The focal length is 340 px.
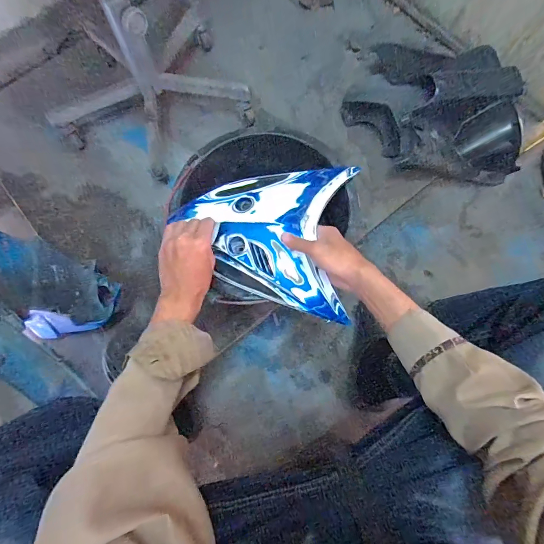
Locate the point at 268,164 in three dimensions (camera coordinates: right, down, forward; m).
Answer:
(-0.007, -0.208, 0.653)

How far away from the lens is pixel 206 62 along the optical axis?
1003mm

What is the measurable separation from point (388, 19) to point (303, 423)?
1187 mm

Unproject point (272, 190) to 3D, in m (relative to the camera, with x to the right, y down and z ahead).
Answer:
(0.000, -0.138, 0.570)

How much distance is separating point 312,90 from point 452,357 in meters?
0.865

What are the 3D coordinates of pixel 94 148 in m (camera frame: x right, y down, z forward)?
(-0.483, -0.334, 0.916)

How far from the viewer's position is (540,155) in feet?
2.859

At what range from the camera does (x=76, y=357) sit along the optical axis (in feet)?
2.295

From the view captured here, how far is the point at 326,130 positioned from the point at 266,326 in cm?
56.3

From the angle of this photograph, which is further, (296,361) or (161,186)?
(161,186)

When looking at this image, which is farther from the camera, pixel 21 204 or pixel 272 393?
pixel 21 204

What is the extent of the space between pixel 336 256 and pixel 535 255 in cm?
70.3

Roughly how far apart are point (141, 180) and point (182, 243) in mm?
529

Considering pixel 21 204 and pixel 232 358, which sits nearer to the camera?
pixel 232 358

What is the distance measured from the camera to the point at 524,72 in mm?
887

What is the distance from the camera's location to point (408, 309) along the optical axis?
0.409 m

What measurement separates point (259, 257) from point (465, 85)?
27.23 inches

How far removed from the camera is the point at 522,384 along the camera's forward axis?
0.352 meters

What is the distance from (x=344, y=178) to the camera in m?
0.572

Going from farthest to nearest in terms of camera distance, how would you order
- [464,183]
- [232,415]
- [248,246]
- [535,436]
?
[464,183] → [232,415] → [248,246] → [535,436]

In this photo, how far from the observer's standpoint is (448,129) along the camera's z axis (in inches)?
32.72

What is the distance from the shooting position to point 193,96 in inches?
35.50

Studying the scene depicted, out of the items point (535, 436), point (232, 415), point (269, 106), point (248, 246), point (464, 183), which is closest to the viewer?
point (535, 436)
